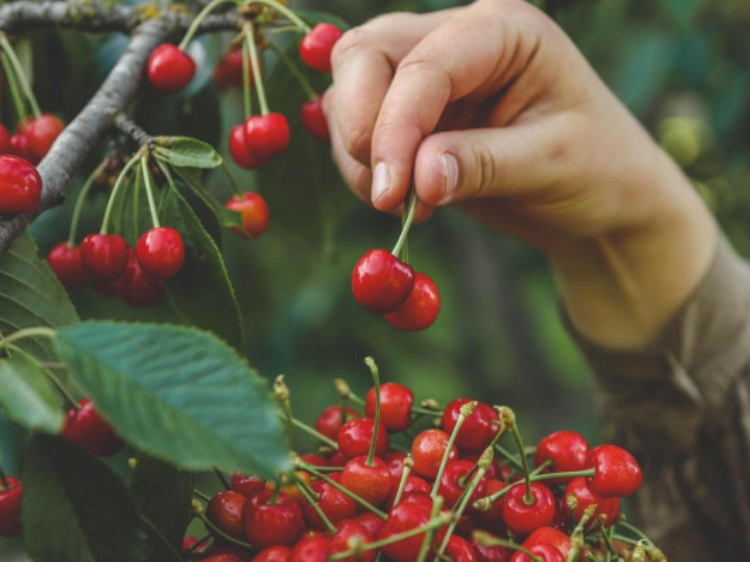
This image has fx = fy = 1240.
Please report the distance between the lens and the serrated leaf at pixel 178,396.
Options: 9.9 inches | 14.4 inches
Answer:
14.4 inches
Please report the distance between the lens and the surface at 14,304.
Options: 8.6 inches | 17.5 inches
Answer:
17.5 inches
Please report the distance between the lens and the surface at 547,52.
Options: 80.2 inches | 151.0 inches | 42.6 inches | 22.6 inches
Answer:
22.6 inches
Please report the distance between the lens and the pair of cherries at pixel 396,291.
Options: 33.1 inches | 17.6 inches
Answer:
17.6 inches
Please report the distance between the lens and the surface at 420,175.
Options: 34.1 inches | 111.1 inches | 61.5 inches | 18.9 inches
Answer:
18.9 inches
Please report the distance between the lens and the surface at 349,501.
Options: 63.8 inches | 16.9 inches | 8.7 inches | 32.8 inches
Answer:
16.9 inches
